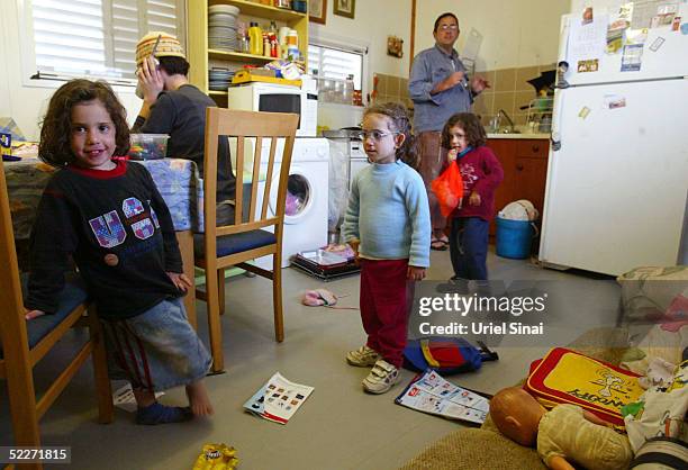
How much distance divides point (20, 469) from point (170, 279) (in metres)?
0.53

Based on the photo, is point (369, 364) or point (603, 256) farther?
point (603, 256)

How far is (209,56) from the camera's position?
3361 millimetres

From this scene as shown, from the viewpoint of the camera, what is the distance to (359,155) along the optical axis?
3709mm

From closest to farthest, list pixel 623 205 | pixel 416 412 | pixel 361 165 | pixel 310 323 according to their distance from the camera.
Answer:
1. pixel 416 412
2. pixel 310 323
3. pixel 623 205
4. pixel 361 165

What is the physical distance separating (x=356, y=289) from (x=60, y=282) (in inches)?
68.1

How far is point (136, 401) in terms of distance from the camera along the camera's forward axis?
1.46 meters

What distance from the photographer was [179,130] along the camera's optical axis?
6.06 feet

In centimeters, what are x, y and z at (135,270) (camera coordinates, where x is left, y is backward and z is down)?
(53, -122, 9)

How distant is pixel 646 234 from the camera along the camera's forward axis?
8.54 ft

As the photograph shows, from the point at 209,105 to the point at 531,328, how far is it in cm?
169

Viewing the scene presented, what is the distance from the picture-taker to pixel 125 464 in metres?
1.21

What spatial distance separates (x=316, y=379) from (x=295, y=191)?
5.56ft

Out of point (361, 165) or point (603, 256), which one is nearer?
point (603, 256)

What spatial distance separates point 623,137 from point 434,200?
143 centimetres

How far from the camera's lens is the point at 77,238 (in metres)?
1.13

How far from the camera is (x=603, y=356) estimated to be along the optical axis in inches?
58.1

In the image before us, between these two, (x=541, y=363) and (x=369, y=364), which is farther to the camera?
(x=369, y=364)

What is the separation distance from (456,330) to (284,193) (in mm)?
934

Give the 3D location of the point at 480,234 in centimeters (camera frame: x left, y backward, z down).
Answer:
(-63, -223, 0)

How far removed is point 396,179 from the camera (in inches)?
61.9

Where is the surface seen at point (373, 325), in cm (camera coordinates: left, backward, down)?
(-11, -171, 32)

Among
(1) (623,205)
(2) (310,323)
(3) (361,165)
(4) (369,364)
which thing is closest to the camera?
(4) (369,364)
